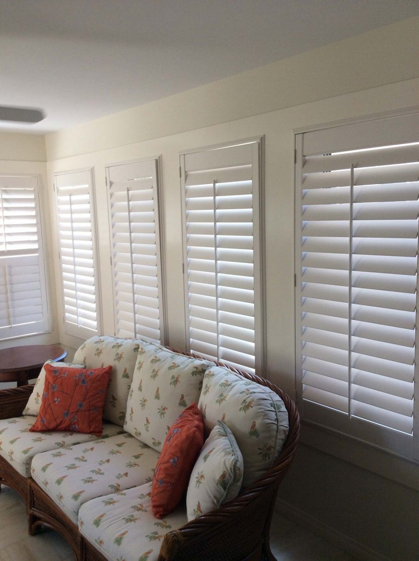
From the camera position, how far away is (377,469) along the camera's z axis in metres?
2.16

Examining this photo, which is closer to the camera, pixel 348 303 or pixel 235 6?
pixel 235 6

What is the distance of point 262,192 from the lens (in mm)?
2531

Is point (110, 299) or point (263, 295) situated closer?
point (263, 295)

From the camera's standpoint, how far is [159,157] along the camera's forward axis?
125 inches

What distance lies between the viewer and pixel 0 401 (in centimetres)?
297

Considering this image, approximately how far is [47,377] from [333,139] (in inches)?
81.7

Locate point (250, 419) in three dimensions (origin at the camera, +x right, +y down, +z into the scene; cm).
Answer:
(17, 58, 201)

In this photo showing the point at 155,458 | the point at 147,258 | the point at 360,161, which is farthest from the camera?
the point at 147,258

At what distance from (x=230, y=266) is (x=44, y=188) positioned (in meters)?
2.50

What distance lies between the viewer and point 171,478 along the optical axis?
6.41ft

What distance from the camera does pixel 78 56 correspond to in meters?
2.24

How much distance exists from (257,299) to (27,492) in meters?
1.59

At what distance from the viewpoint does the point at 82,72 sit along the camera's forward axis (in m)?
2.47

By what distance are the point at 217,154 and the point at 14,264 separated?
95.9 inches

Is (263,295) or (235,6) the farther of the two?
(263,295)

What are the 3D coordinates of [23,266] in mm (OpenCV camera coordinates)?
(-1683, -127, 4363)

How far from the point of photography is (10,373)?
10.8 feet

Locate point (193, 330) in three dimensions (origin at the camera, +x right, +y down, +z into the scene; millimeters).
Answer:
(-102, 322, 3090)

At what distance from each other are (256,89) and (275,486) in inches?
75.2

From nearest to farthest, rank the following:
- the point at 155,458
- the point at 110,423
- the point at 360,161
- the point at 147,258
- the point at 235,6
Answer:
the point at 235,6, the point at 360,161, the point at 155,458, the point at 110,423, the point at 147,258

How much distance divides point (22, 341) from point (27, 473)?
2107 millimetres

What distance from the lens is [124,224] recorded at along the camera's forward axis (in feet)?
11.7
